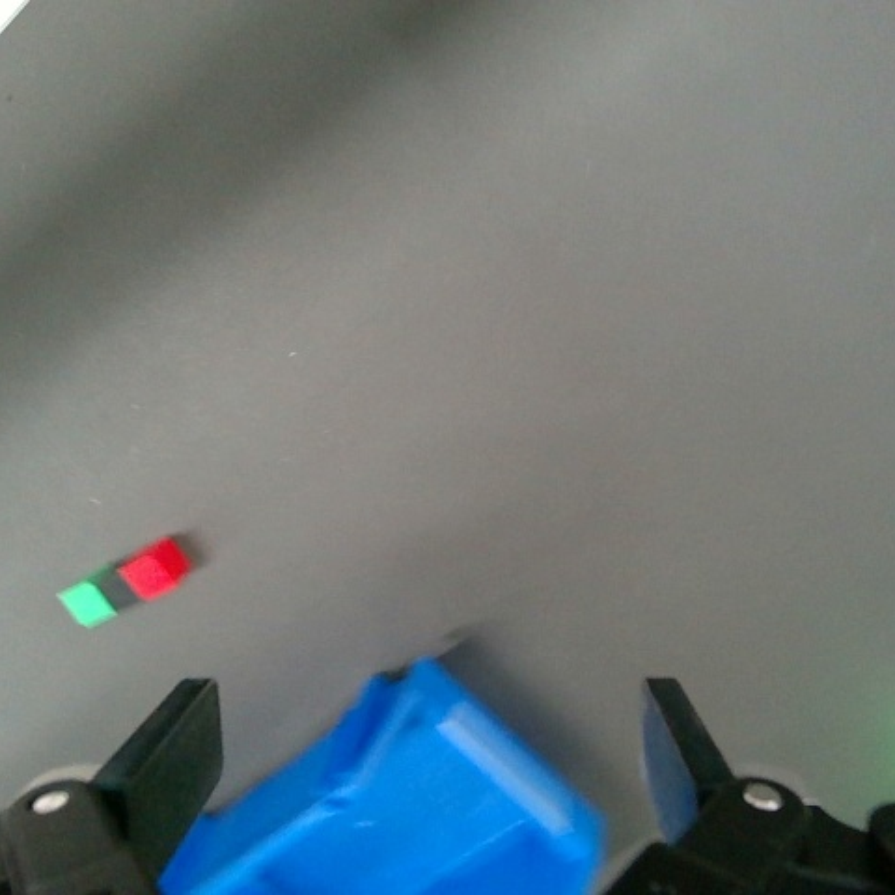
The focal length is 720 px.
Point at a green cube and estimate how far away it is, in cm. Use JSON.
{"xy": [82, 597], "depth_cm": 64.3}
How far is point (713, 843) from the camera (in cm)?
9.3
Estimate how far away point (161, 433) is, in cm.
61.0
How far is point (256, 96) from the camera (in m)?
0.522
